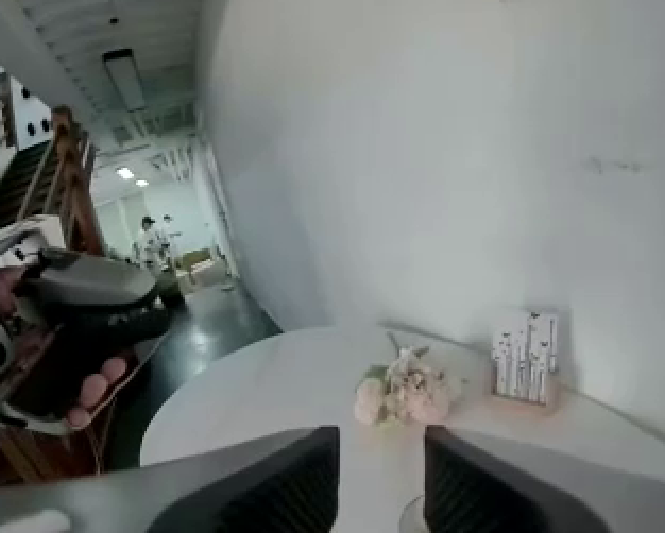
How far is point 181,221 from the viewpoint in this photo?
459.1 cm

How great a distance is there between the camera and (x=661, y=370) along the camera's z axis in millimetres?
248

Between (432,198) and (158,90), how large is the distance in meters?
3.76

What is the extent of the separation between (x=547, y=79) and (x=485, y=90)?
9.2 cm

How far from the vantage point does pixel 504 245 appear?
422 mm

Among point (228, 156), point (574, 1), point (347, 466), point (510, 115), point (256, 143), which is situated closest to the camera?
point (574, 1)

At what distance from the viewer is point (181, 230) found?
15.099ft

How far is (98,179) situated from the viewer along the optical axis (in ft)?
13.41

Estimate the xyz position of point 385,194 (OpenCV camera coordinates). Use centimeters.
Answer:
(11.0, -15.3, 66.3)

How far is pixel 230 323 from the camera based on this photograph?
3367mm

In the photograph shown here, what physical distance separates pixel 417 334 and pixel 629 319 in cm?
43.3

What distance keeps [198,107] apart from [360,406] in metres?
3.81

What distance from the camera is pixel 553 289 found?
0.37 m

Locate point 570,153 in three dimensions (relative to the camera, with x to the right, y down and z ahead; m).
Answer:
(0.264, -0.129, 0.292)

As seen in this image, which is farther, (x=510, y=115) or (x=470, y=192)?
(x=470, y=192)

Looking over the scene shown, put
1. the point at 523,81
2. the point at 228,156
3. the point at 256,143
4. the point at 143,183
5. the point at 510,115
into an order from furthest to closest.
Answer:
1. the point at 143,183
2. the point at 228,156
3. the point at 256,143
4. the point at 510,115
5. the point at 523,81

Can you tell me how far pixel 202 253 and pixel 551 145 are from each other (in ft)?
16.31

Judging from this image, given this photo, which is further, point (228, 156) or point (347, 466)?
point (228, 156)

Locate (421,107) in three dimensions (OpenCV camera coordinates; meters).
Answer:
(0.140, -0.261, 0.478)

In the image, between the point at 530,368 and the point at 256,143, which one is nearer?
the point at 530,368

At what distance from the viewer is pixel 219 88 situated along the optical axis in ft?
6.44

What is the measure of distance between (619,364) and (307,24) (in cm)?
96.1

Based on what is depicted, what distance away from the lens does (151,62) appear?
2678 millimetres
